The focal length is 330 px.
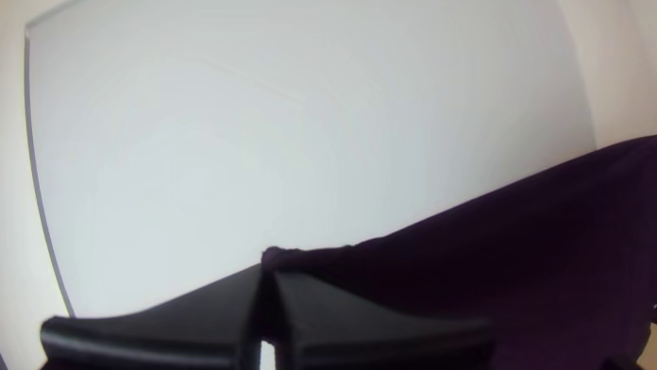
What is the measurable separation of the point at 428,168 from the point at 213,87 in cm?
55.9

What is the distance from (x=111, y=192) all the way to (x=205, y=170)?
0.276m

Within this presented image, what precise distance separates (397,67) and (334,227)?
0.424 metres

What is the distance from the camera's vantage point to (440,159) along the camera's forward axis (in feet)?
2.561

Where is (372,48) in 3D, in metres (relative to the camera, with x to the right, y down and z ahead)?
(0.120, -0.336, 0.760)

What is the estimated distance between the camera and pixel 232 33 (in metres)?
0.730

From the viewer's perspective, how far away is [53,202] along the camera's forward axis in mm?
698

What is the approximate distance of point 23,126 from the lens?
67.1 cm

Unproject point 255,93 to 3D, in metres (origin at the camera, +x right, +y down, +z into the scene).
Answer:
(-0.169, -0.218, 0.741)

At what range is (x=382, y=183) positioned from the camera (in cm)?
77.0

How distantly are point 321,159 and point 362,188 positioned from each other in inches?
4.62

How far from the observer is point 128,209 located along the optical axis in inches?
28.51

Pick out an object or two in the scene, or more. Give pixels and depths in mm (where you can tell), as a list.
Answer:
- pale wall panel (290, 98): 748 mm
- dark t-shirt (516, 248)

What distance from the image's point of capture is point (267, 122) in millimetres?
746

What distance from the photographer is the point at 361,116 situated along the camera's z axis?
762 mm
